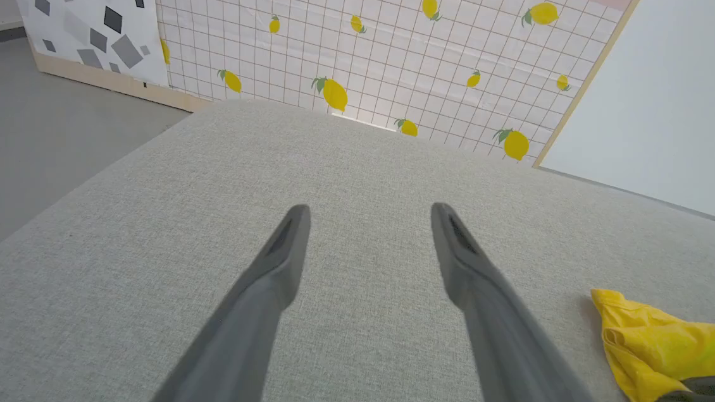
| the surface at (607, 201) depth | 433 millimetres |
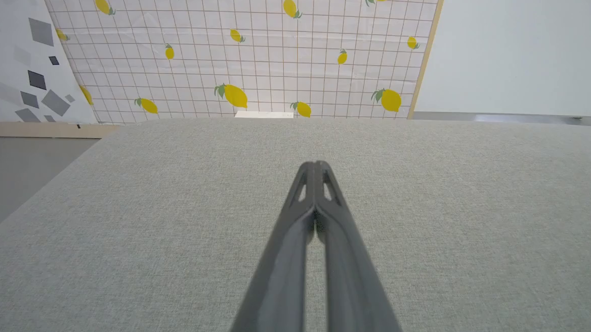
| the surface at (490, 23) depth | 882 millimetres |
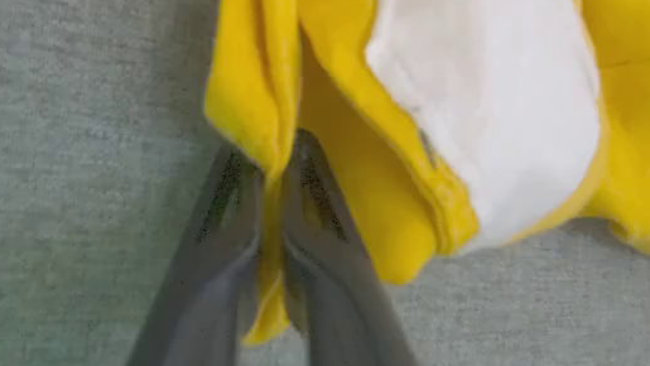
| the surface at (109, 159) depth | 92 millimetres |
